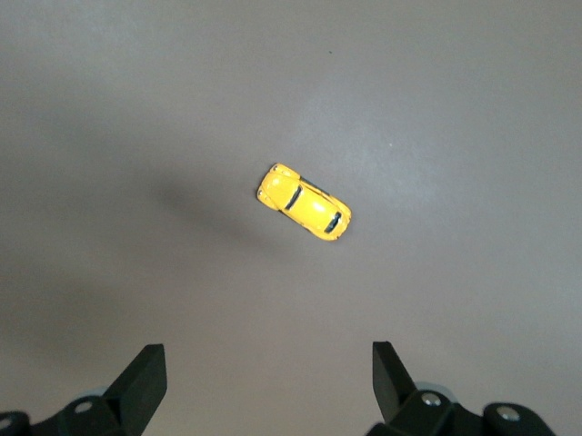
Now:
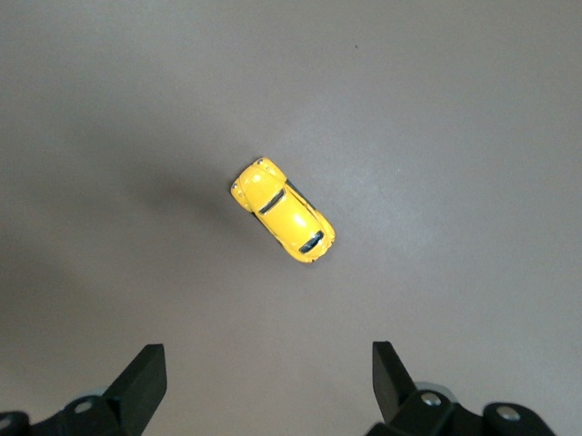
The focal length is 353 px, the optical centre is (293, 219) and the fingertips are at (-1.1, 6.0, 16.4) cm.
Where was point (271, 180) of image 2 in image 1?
[288, 180]
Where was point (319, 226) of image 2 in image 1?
[336, 208]
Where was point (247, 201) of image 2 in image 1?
[273, 202]
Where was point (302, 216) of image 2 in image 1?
[320, 203]
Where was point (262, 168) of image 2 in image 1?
[278, 173]
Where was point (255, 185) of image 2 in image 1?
[276, 188]
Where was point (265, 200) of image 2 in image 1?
[288, 198]
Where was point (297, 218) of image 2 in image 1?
[316, 206]
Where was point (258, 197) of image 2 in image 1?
[281, 197]
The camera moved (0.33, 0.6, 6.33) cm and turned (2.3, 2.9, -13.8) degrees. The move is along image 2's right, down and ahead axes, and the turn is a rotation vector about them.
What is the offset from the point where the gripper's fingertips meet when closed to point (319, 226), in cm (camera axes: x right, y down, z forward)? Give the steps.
Match in image 1: (336, 208)
Lens distortion: small
Without the rotation = (336, 208) rotated by (-2.3, -2.9, 13.8) degrees = (318, 230)
Shift in y = 230 − 226 = 4 px, too small to triangulate
Estimated depth ≈ 30.6 cm
Right of the camera = (x − centre x) × depth / focal length = (319 − 293) × 30.6 / 353 = 2.3 cm
Down from the camera = (y − centre y) × depth / focal length = (226 − 219) × 30.6 / 353 = 0.6 cm
Offset = (right, down, depth) − fingertips = (2.3, 0.6, 30.6) − (-1.1, 6.0, 16.4) = (3.4, -5.4, 14.2) cm
If I closed now, would that point be between the fingertips? no
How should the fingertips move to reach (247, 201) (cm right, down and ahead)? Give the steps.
Match in image 1: (273, 202)
Lens distortion: small
Without the rotation = (273, 202) rotated by (-2.3, -2.9, 13.8) degrees = (258, 210)
Shift in x = 258 − 247 = 11 px
Pixels from centre = 258 − 293 = -35 px
Depth = (focal length × move right − pixels from centre × move ahead) / shift = (353 × 0.33 − (-35) × 6.33) / 11 = (116.49 − (-221.55)) / 11 = 338.04 / 11 = 30.7 cm
Right of the camera = (x − centre x) × depth / focal length = (247 − 293) × 30.7 / 353 = -4.0 cm
Down from the camera = (y − centre y) × depth / focal length = (201 − 219) × 30.7 / 353 = -1.6 cm
Offset = (right, down, depth) − fingertips = (-4.0, -1.6, 30.7) − (-1.1, 6.0, 16.4) = (-2.9, -7.6, 14.3) cm
If I closed now, would that point be between the fingertips? no
